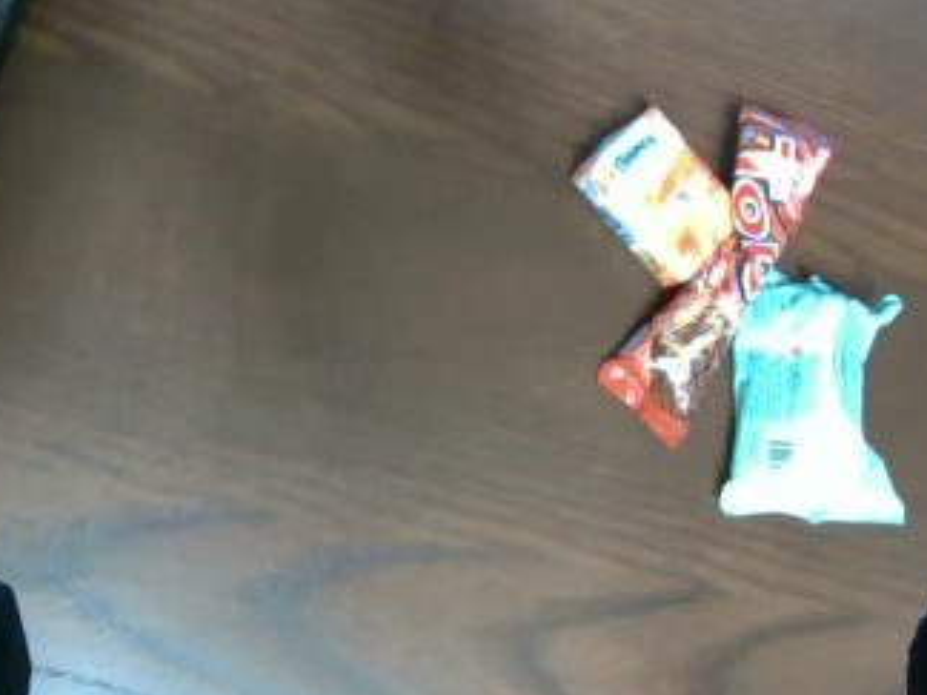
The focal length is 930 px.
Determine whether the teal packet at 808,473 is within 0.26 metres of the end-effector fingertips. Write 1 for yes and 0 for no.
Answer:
0
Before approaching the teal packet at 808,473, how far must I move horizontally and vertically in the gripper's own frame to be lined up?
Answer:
right by 0.168 metres, down by 0.202 metres
